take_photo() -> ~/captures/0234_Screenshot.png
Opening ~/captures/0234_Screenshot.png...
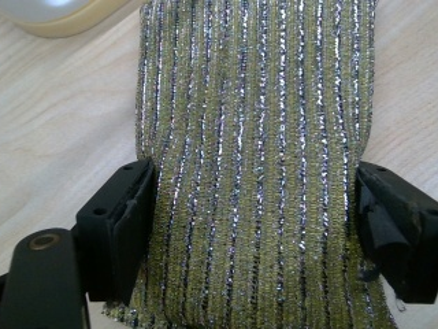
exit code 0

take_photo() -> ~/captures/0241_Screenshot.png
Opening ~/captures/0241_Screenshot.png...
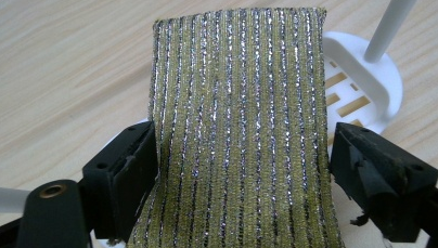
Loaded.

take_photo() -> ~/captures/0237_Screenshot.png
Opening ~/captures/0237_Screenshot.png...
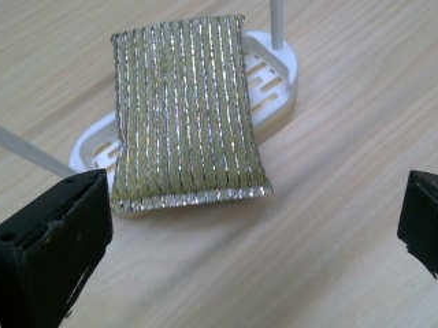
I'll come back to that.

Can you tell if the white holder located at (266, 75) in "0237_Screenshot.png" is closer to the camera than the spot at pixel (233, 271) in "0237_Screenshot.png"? no
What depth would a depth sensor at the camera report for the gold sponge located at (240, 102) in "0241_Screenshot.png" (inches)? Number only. 3.7
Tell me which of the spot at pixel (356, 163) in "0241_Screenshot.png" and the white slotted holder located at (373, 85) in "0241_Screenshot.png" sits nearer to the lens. spot at pixel (356, 163) in "0241_Screenshot.png"
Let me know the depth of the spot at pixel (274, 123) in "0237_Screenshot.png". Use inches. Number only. 7.9
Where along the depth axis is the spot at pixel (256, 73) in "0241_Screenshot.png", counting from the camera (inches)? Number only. 3.8
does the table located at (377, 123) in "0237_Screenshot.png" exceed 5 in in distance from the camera yes
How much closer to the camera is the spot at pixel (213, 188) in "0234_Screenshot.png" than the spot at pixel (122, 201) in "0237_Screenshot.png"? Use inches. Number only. 3.3
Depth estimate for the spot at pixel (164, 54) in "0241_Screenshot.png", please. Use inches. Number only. 4.3
